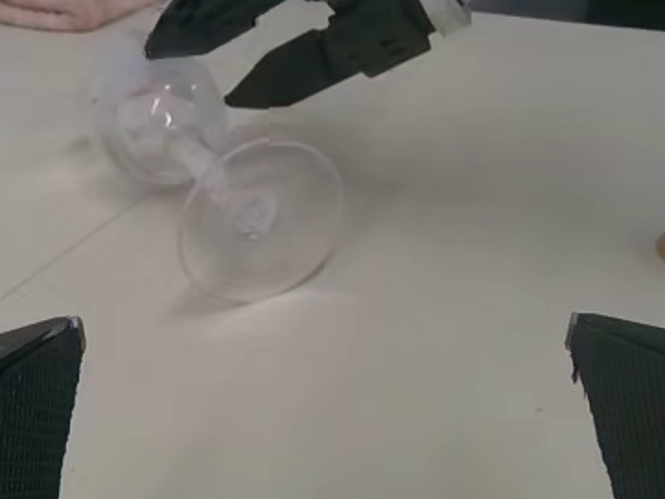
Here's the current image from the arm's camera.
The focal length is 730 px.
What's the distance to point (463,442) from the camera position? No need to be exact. Approx. 22 cm.
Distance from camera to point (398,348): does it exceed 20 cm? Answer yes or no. Yes.
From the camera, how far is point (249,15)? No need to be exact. Approx. 28 cm.
